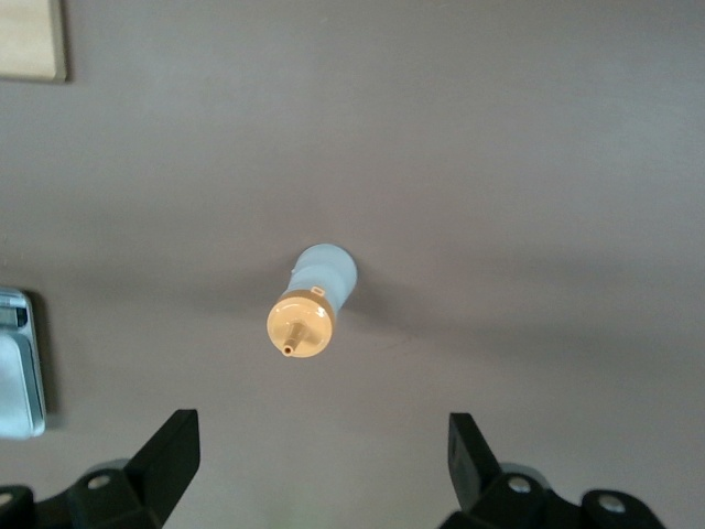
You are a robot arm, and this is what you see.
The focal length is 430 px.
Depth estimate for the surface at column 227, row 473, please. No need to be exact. 578 millimeters.
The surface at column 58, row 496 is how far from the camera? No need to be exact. 109 millimeters.
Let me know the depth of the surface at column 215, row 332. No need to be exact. 524 millimeters.
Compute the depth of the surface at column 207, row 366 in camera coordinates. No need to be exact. 538 millimeters.
